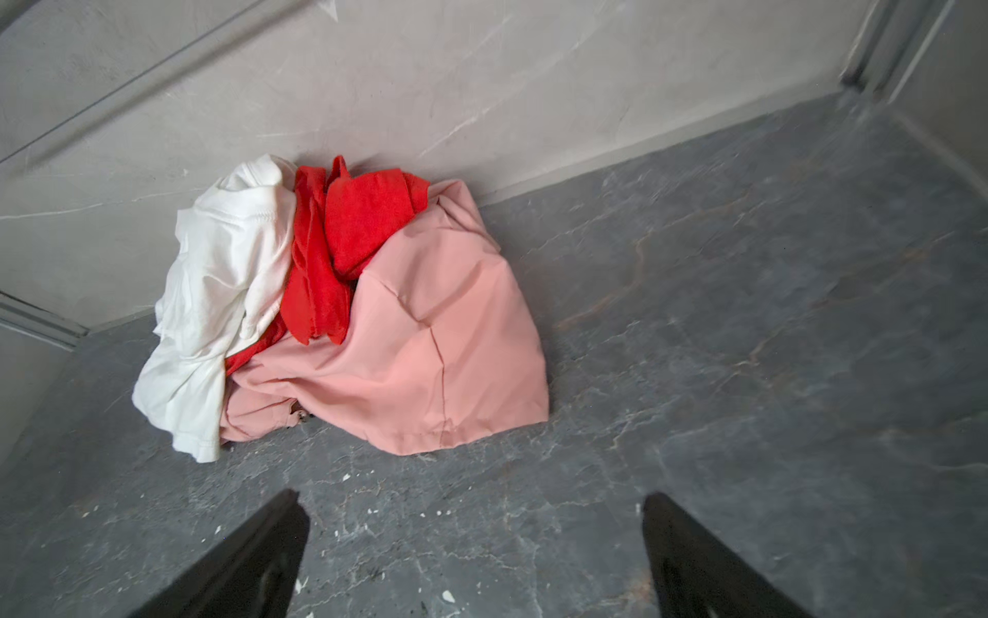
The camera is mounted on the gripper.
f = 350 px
Query: Is the red cloth at <351, 213> on the left or right of the gripper as seen in the photo? Tell me briefly.
Result: Easy: left.
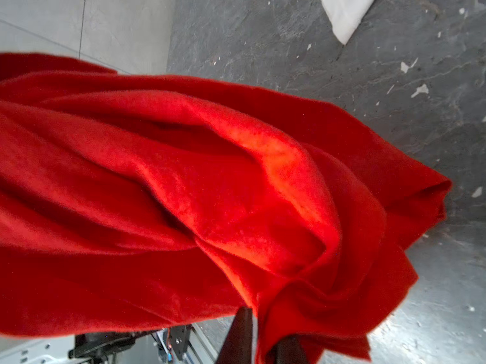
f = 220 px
Query: Is the cloth at <351, 16> on the left or right of the gripper as seen in the photo? Tell me briefly.
Result: Easy: right.
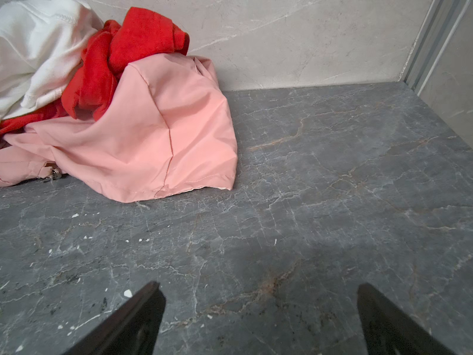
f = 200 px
Query: Is the cloth at <146, 35> on the left or right of the gripper as seen in the photo? Tell me briefly.
Result: Easy: left.
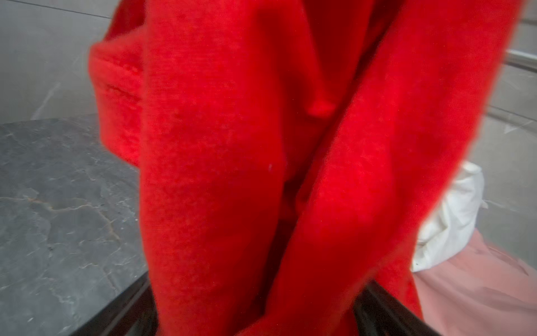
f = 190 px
Query: Is the cloth at <476, 292> on the left or right of the gripper as seen in the photo? Tell me briefly.
Result: Easy: right.
